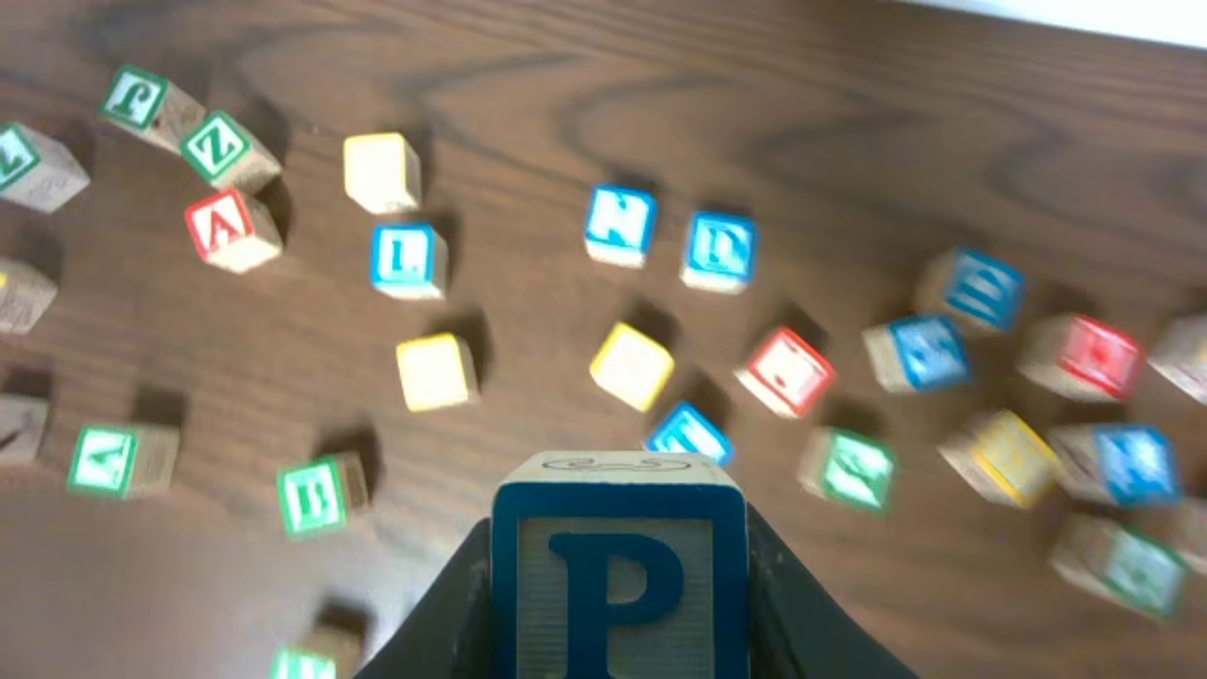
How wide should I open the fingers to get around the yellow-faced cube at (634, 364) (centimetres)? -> 3
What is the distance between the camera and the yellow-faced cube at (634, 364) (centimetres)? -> 30
